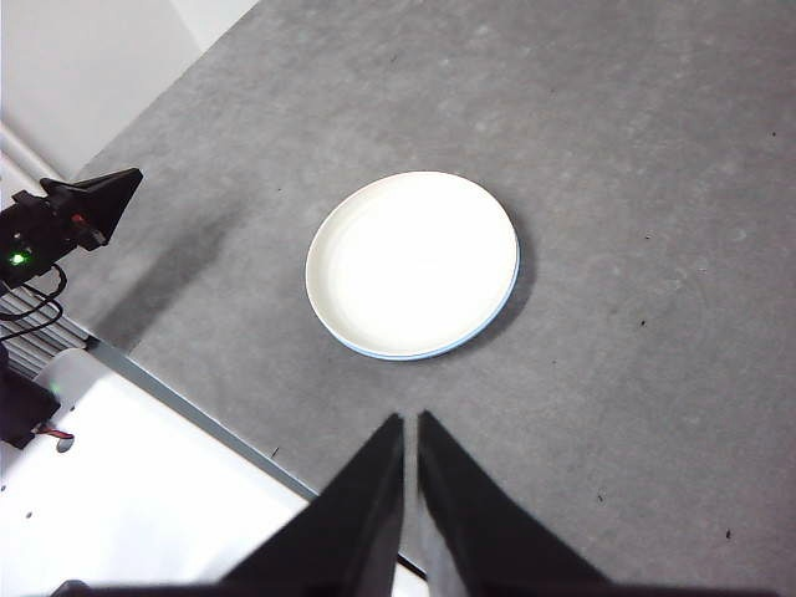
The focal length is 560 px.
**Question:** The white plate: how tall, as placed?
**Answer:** 2.5 cm.

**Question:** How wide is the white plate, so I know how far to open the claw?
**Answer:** 19.9 cm.

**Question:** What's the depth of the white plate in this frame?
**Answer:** 54.0 cm.

